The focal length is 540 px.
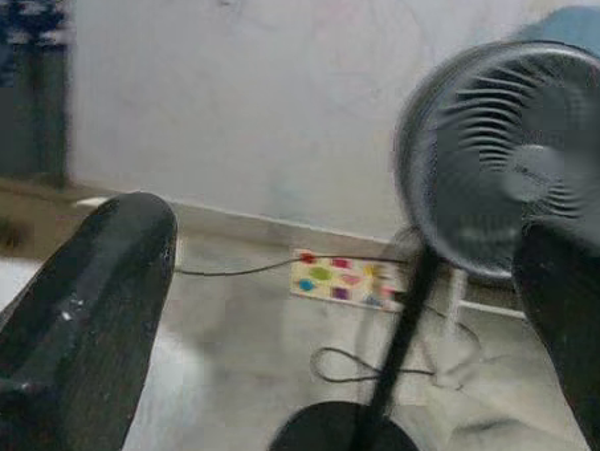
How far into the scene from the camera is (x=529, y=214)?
587 millimetres

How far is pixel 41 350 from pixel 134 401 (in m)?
0.031

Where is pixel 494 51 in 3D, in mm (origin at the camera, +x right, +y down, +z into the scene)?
(192, -172, 518)

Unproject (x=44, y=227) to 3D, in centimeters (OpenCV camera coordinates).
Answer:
(-12.6, 0.1, 27.0)

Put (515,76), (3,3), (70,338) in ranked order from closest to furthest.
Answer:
(70,338) → (515,76) → (3,3)

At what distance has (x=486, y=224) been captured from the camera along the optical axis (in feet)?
1.955

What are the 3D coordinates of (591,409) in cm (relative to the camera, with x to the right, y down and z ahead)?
(4.2, 2.6, 7.8)

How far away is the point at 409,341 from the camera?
79.5cm

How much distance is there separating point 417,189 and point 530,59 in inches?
6.72

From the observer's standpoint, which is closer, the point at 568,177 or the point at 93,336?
the point at 93,336

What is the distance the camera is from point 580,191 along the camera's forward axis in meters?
0.580

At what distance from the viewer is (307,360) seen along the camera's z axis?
116.4 centimetres

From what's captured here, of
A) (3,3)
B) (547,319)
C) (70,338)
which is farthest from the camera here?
(3,3)

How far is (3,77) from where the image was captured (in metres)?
0.778

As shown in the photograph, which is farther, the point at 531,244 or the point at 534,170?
the point at 534,170

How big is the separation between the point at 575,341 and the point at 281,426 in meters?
1.000

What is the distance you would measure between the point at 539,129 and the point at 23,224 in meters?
0.488

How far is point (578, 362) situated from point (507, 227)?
0.547m

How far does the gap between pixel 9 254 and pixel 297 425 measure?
0.838 m

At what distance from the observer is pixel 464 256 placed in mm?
601

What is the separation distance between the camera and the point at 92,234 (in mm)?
78

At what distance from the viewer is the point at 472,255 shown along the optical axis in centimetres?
60.2

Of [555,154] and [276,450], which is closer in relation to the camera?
[555,154]
